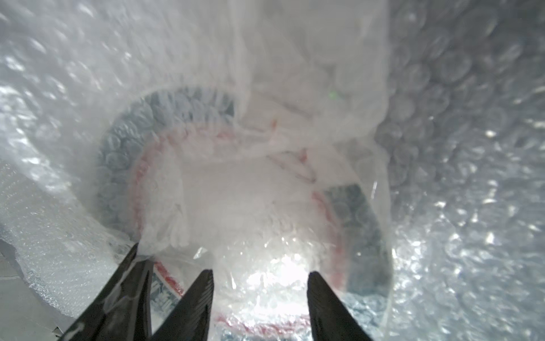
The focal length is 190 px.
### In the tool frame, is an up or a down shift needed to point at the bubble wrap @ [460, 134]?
Move the gripper up.

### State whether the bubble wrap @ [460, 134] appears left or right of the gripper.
Right, that's it.

